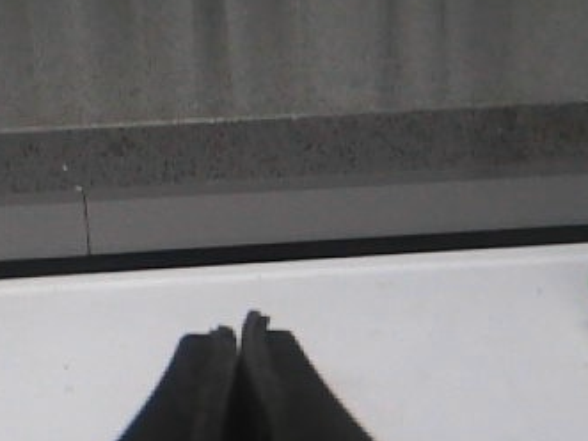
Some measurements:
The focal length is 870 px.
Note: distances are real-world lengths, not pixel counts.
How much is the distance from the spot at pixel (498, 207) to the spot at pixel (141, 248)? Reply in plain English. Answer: The estimated distance from the spot at pixel (141, 248) to the spot at pixel (498, 207) is 0.225 m.
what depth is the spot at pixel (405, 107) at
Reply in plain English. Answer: The spot at pixel (405, 107) sits 0.511 m from the camera.
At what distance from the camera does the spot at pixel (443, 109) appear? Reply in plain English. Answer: The distance between the lens and the spot at pixel (443, 109) is 0.510 m.
